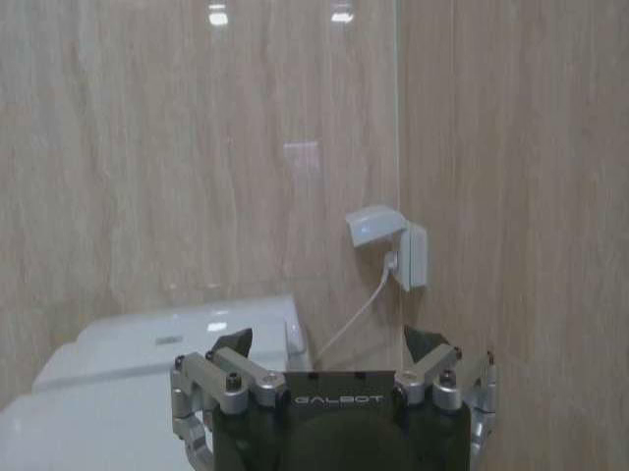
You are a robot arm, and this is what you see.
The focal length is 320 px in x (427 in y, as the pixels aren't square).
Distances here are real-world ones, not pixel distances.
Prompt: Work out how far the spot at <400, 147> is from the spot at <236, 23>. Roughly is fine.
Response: 0.43 meters.

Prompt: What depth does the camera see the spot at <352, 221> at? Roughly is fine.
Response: 0.65 meters.

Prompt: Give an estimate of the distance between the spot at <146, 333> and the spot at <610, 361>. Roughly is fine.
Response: 0.59 meters.

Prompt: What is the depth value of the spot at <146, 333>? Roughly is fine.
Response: 0.51 meters.

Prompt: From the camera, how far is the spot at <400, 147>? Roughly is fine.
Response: 0.76 meters.

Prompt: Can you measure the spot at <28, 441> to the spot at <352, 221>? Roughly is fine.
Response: 0.54 meters.

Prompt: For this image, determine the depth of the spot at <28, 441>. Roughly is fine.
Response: 0.37 meters.

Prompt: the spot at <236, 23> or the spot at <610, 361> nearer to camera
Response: The spot at <610, 361>.

